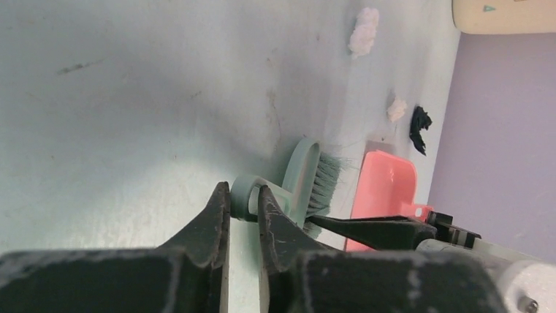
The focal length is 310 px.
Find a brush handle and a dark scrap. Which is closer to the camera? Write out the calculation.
Brush handle: pixel (244, 186), depth ≈ 13.8 cm
Dark scrap: pixel (421, 120), depth ≈ 48.6 cm
Compare the depths: 13.8 < 48.6
Answer: brush handle
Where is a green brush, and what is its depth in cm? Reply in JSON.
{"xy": [305, 193], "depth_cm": 24.7}
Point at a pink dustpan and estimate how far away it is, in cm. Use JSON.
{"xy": [388, 176], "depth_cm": 43.4}
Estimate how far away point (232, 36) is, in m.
0.175
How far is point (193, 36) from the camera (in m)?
0.156
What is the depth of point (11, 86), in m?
0.105
